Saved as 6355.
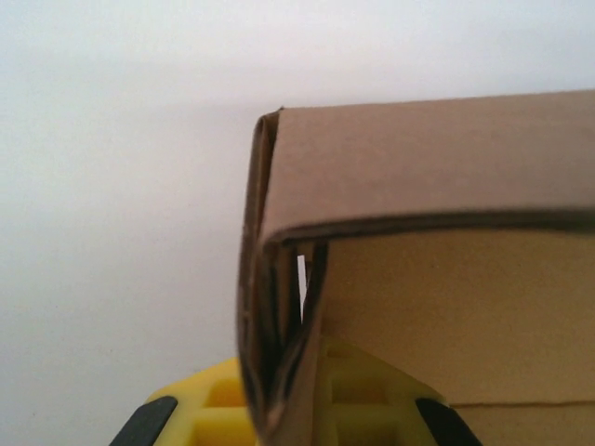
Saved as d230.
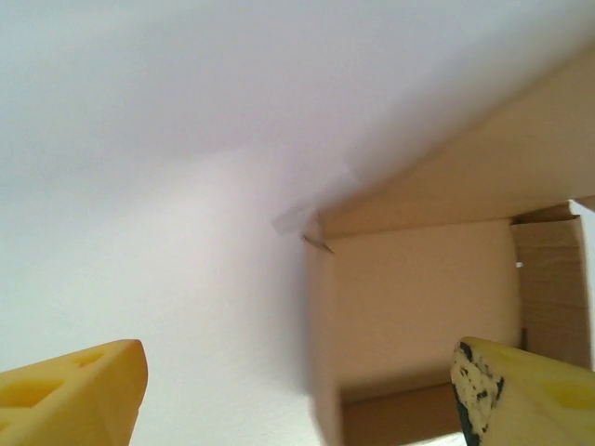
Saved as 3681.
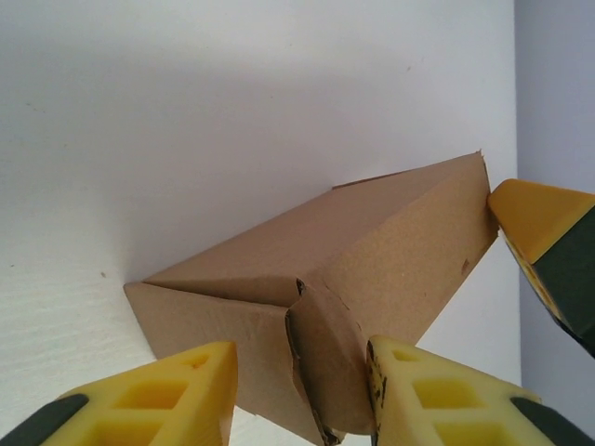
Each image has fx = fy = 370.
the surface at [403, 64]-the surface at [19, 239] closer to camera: surface at [19, 239]
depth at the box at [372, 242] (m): 0.110
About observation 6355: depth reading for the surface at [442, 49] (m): 0.233
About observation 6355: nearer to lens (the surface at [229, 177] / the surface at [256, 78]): surface at [229, 177]
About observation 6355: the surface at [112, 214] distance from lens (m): 0.165
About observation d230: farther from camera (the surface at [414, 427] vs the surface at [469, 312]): surface at [469, 312]
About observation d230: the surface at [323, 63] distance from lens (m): 0.237
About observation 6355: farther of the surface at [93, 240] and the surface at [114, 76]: surface at [114, 76]
